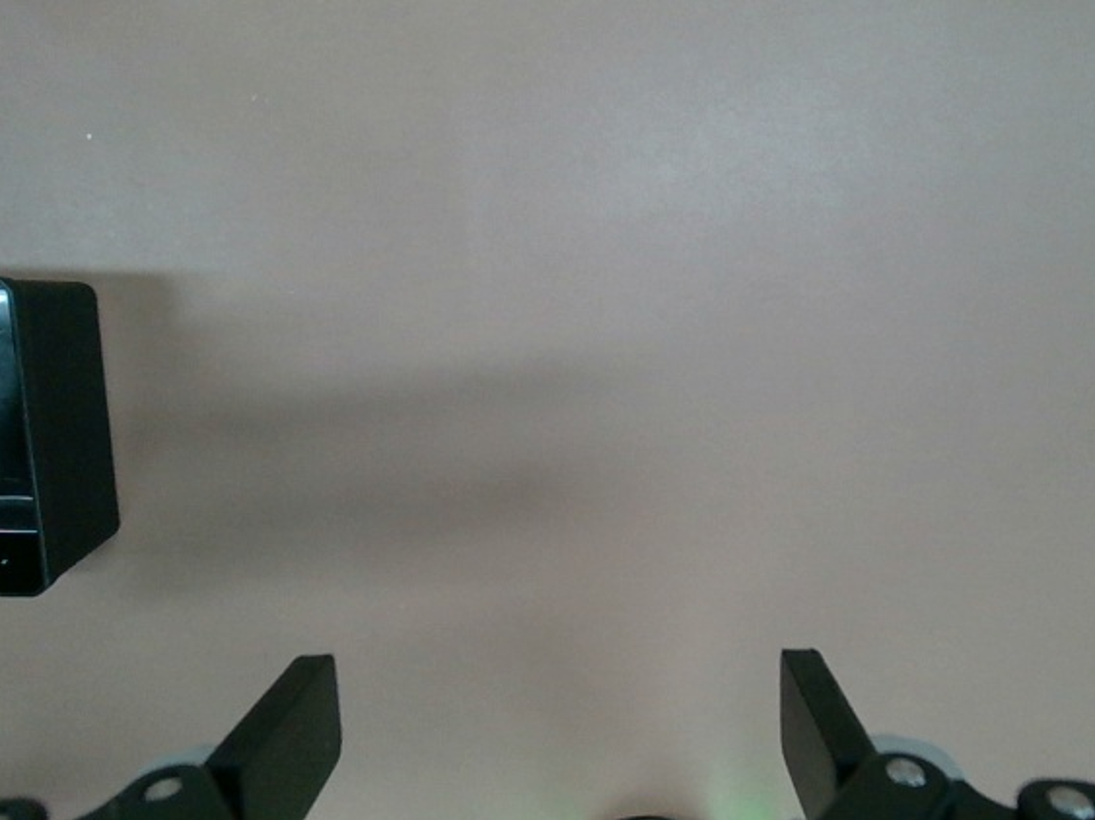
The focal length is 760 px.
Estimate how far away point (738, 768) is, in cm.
70.8
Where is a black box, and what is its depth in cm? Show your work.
Pixel: (49, 480)
Edges: (50, 282), (50, 585)
Size in pixels = 585 − 282 = 303 px
Actual size ≈ 23.2 cm
Depth = focal length × actual size / size in pixels = 760 × 23.2 / 303 = 58.2 cm
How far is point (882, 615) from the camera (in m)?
0.673
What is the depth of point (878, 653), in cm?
68.1
